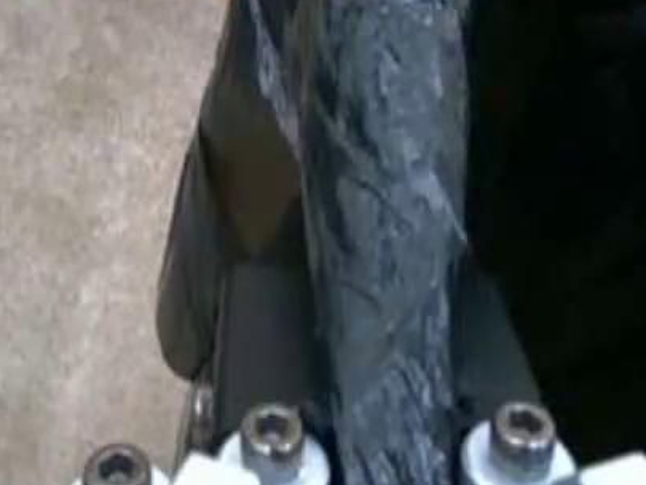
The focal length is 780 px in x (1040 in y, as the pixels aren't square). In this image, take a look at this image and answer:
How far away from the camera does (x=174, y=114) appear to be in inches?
24.71

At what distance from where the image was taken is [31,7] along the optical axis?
61.9 centimetres

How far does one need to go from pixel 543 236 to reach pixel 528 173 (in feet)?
0.057

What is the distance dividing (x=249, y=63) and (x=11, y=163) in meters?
0.459

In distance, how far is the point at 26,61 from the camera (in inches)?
23.03

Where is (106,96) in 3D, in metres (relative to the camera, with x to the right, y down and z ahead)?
(-0.169, -0.085, 0.603)

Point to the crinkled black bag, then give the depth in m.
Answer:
(380, 206), 0.097 m

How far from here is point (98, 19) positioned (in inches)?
25.42

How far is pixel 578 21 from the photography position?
17.8cm

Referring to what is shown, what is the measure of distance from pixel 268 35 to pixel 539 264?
0.122 metres

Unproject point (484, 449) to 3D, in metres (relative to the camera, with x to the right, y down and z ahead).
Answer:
(0.017, 0.017, 0.085)

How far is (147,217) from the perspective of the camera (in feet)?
1.835

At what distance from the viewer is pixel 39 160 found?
1.778ft

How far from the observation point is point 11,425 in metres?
0.435

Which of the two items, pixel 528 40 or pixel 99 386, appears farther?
pixel 99 386

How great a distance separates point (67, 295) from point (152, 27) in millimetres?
243

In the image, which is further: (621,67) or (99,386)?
(99,386)
